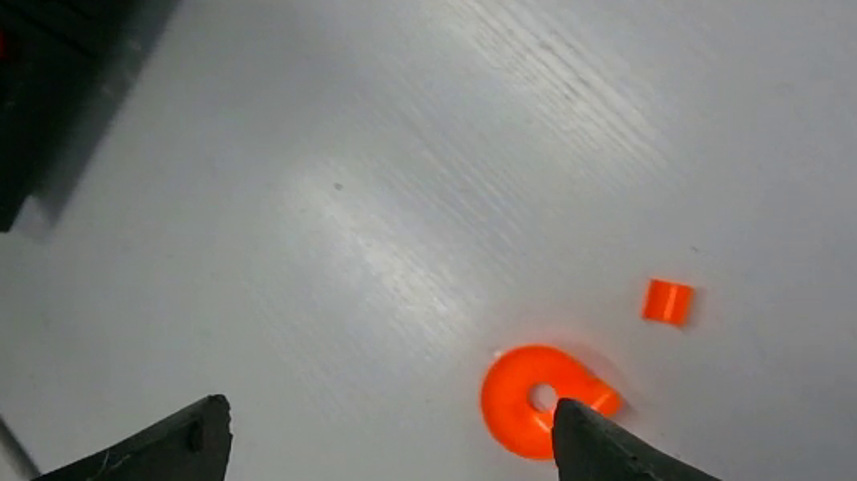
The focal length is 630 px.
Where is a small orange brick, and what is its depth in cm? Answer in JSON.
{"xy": [666, 303], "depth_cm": 24.3}
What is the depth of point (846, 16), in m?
0.216
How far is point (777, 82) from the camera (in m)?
0.226
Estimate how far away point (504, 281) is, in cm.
27.4
